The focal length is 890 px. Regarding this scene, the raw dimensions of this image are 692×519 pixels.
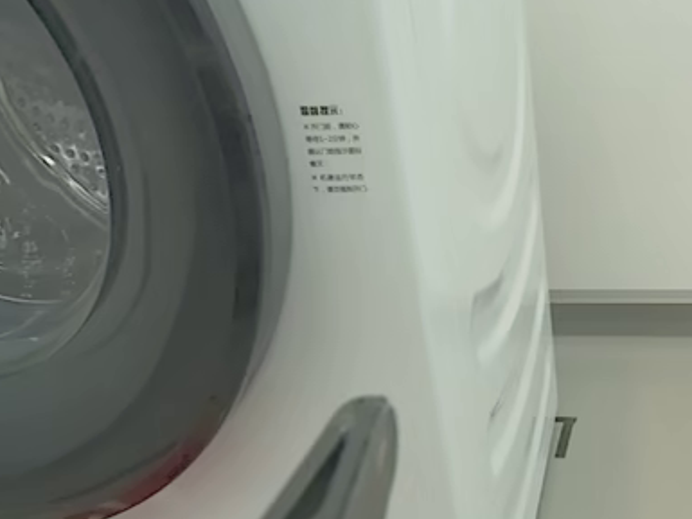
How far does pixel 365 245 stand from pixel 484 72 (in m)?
0.23

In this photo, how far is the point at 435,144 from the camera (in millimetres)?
524

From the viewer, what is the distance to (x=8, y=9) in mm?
526

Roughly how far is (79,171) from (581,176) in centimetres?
68.2

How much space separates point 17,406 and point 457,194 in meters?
0.31

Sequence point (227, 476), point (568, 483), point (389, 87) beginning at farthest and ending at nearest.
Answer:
point (568, 483)
point (227, 476)
point (389, 87)

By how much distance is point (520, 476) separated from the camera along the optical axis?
75.3 centimetres

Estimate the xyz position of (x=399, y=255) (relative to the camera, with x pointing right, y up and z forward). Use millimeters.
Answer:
(29, 2, 494)

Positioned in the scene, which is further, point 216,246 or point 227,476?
point 227,476

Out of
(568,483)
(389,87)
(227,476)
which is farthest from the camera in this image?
(568,483)

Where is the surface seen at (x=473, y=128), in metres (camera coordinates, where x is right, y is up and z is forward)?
(0.087, 0.089, 0.620)

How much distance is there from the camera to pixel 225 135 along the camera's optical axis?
459mm

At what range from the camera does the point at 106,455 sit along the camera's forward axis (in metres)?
0.55

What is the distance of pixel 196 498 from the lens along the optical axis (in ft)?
1.97

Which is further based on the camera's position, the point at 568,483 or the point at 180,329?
the point at 568,483

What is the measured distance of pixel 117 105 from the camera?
1.587 ft

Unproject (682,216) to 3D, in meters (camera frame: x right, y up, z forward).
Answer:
(0.413, 0.059, 1.060)

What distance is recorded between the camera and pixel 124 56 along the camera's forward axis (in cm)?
46.9

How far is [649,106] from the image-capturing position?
1.03 meters

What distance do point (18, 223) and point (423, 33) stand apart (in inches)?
11.04

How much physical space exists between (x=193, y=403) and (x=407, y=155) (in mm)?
182

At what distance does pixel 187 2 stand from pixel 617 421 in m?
0.74
